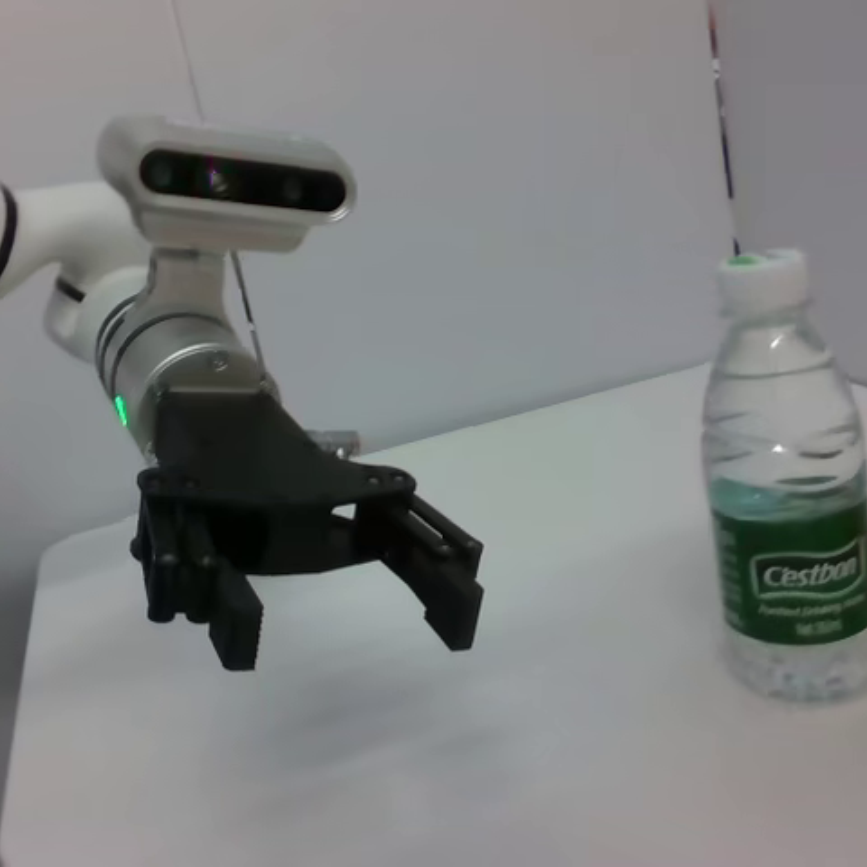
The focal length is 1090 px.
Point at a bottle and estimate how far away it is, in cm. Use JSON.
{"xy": [792, 486], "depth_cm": 41.5}
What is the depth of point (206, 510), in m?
0.33
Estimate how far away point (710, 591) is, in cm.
55.2
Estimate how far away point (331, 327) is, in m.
0.87
